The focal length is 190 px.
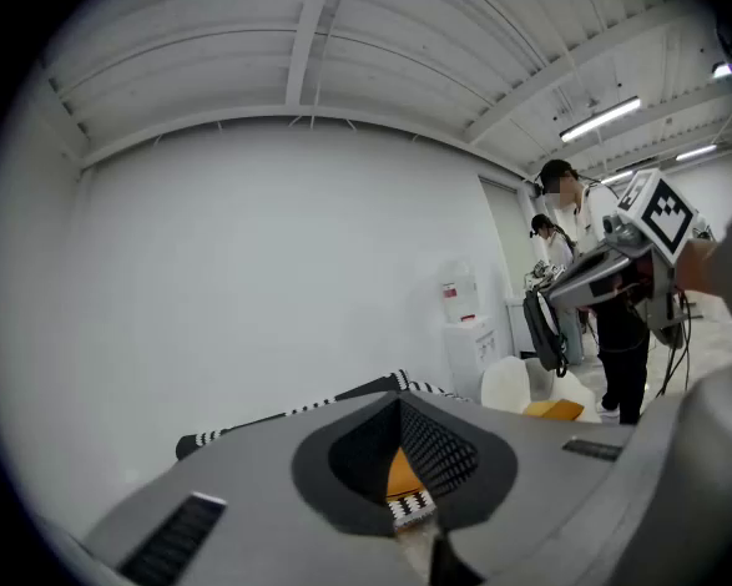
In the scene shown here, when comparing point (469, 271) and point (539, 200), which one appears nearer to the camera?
point (469, 271)

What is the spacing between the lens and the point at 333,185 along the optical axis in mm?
1217

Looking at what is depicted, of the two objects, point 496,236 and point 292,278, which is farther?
point 496,236

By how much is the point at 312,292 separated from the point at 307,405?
66.5cm

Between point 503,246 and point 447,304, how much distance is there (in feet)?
4.556

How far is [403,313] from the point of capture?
4.098ft

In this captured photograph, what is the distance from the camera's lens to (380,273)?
4.064 ft

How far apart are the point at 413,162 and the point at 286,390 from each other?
203.9 centimetres

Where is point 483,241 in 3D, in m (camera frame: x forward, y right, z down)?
(1.667, 1.186, -0.542)

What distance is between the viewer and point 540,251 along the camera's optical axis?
87.60 inches

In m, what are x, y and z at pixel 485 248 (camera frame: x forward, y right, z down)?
(1.663, 1.210, -0.464)

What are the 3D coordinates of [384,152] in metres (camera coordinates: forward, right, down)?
(1.411, 0.136, -1.222)

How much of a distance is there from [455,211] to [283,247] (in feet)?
4.973

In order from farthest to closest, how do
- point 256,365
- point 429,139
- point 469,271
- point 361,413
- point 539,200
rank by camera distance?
point 539,200 > point 429,139 > point 469,271 > point 256,365 > point 361,413

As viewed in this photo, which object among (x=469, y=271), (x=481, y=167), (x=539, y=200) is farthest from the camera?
(x=539, y=200)

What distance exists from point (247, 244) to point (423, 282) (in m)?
1.180

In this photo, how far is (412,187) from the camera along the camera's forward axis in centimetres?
144.4

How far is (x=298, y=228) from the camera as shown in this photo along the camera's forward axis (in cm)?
111.0

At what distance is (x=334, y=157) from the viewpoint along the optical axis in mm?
1251

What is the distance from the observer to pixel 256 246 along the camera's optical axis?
1.018 metres

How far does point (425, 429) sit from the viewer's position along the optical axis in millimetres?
70

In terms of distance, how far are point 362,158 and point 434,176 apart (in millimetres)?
730

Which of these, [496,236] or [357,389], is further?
[496,236]
